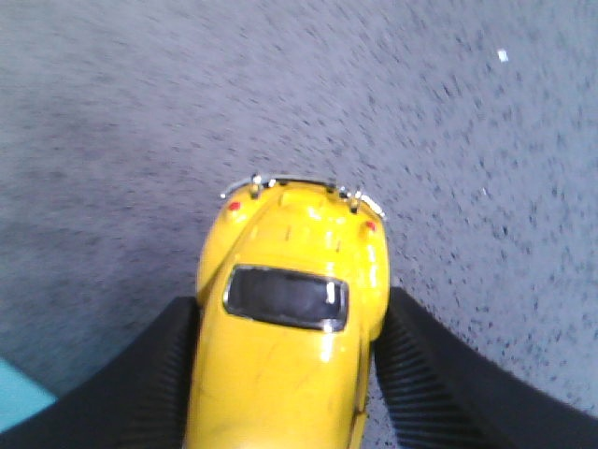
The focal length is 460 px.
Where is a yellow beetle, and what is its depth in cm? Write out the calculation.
Pixel: (293, 270)
Endpoints: (203, 309), (382, 322)
Span in pixels = √((382 − 203)² + (322 − 309)²) = 179 px
Actual span ≈ 4.0 cm
Depth = focal length × actual span / span in pixels = 460 × 4.0 / 179 = 10.3 cm
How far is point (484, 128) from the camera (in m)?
0.24
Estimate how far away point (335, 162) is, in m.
0.25
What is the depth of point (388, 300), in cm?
10.8
